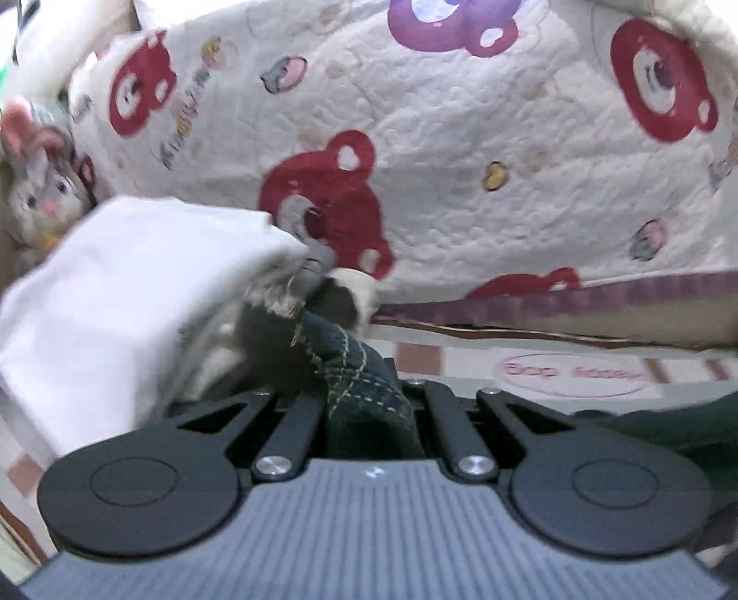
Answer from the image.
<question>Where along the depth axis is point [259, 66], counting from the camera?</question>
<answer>44.1 cm</answer>
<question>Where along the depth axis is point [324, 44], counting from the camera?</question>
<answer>41.8 cm</answer>
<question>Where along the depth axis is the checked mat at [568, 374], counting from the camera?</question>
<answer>43.4 cm</answer>
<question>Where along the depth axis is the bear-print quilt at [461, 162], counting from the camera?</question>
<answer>43.5 cm</answer>
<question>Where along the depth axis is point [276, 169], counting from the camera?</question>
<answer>49.2 cm</answer>
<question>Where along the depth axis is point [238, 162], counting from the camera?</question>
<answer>49.8 cm</answer>
